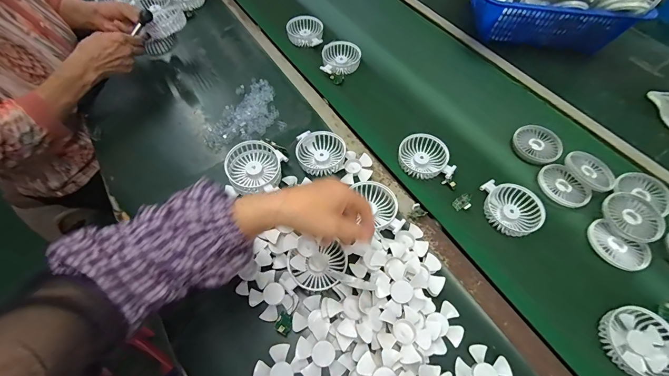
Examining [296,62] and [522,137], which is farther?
[296,62]

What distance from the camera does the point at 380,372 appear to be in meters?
0.381

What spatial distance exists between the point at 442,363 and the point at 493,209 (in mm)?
264

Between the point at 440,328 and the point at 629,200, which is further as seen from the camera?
the point at 629,200

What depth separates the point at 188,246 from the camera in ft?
0.969

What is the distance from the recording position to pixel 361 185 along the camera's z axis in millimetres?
535

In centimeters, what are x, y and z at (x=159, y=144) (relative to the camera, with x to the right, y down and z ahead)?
(-42.5, -10.7, 74.8)

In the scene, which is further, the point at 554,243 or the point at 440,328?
the point at 554,243

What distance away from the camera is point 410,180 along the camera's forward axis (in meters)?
0.572

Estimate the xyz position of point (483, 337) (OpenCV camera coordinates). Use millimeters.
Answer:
(206, 208, 427)

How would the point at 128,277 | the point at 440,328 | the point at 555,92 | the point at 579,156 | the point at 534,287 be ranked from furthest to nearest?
1. the point at 555,92
2. the point at 579,156
3. the point at 534,287
4. the point at 440,328
5. the point at 128,277

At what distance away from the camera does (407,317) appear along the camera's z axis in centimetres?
42.7

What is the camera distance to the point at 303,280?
47.2 cm

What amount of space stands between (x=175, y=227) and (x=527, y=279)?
0.518 m

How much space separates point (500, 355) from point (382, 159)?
0.357 m

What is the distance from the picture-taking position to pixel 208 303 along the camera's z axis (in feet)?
1.701

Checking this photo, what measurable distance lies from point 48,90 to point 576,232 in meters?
0.963

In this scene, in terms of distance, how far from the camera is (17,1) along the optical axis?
59.5 cm

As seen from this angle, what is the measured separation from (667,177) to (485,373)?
1.736ft

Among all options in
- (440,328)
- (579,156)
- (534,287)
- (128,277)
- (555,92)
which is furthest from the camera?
(555,92)

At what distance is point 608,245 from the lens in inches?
20.02

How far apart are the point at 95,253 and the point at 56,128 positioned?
18.36 inches

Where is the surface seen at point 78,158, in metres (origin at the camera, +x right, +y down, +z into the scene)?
(-0.595, -0.068, 0.717)
